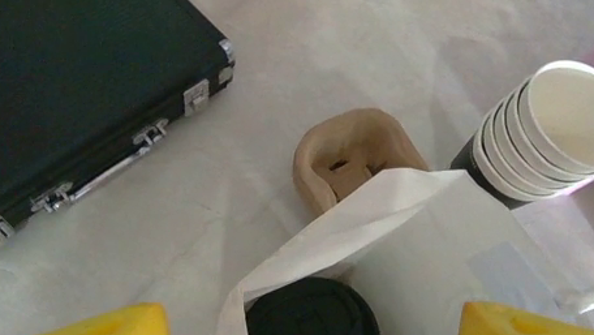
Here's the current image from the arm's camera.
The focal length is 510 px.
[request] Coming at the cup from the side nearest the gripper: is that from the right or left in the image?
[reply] left
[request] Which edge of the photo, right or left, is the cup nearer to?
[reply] right
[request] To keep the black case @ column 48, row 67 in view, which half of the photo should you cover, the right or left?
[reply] right
